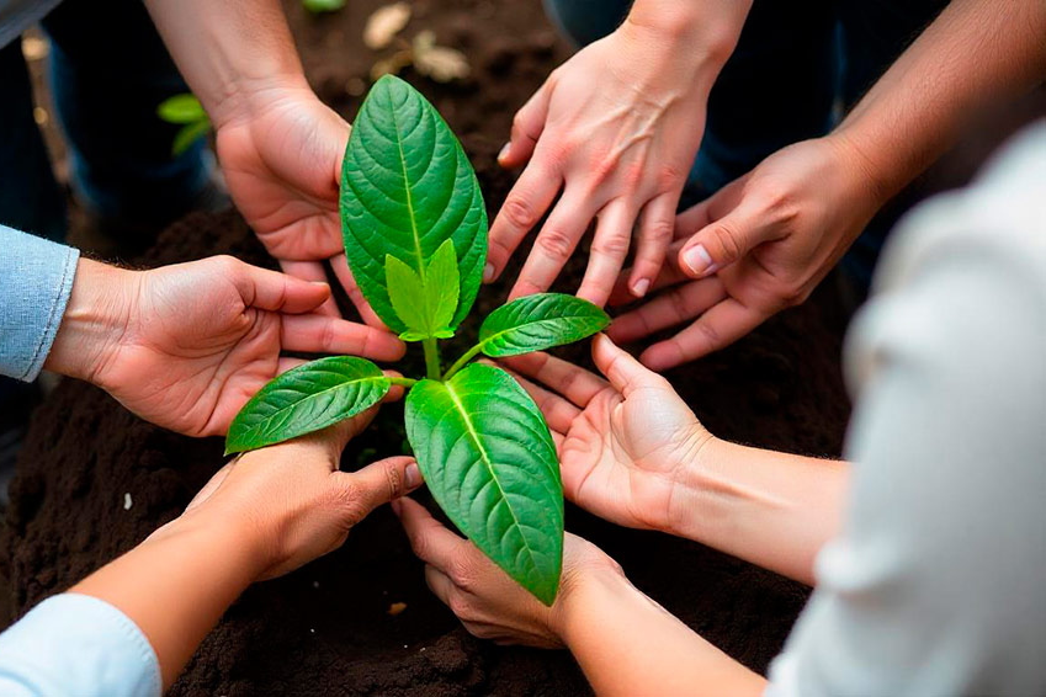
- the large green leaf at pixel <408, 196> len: 13.7 cm.
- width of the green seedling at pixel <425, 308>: 19.9 cm.
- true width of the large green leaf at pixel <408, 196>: 7.4 cm.
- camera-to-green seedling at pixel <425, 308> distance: 68.3 cm.
